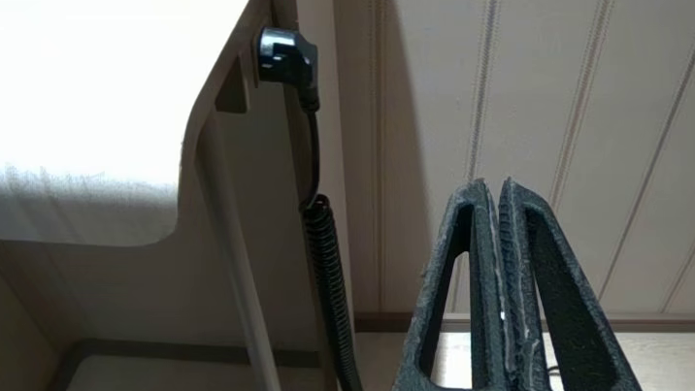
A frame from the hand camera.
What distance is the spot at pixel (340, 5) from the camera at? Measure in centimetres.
about 64.3 centimetres
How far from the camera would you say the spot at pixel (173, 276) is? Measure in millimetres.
about 882 millimetres
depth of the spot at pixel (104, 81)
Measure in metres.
about 0.345 metres
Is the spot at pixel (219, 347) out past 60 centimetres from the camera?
yes
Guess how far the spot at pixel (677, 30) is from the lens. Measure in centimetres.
about 59.4 centimetres
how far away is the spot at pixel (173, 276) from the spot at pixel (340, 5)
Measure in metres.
about 0.445 metres
